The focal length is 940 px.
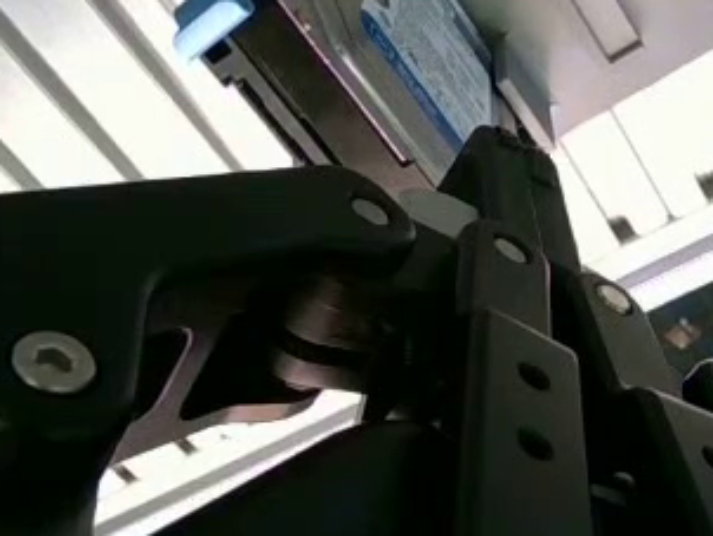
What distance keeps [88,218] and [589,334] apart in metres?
0.060

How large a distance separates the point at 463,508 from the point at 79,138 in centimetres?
34.3

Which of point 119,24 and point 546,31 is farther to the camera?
point 119,24

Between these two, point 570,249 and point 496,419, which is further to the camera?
point 570,249

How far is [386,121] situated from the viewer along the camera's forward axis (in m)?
0.200

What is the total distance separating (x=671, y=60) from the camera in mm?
333

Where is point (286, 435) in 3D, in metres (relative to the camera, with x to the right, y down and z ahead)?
(-0.033, 0.082, 0.465)

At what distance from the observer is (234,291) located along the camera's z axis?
0.102 m

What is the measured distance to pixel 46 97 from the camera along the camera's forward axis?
37.7 cm

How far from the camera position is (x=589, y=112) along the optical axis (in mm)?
349

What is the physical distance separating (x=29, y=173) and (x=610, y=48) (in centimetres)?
24.0

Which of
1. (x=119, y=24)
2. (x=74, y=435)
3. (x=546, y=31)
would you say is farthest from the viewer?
(x=119, y=24)

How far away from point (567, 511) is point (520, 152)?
0.088 m

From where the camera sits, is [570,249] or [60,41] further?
[60,41]

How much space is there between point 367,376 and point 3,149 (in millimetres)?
316

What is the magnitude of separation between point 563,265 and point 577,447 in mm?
48

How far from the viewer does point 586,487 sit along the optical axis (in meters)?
0.080

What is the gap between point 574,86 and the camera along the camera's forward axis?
1.126ft

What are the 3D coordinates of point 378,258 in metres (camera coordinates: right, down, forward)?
(0.003, -0.001, 0.109)

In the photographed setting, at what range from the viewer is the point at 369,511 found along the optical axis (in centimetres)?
8.0

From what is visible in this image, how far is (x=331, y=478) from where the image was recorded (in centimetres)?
8.2

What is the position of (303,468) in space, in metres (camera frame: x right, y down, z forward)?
(-0.004, 0.017, 0.082)

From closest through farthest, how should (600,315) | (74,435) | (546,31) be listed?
(74,435) < (600,315) < (546,31)
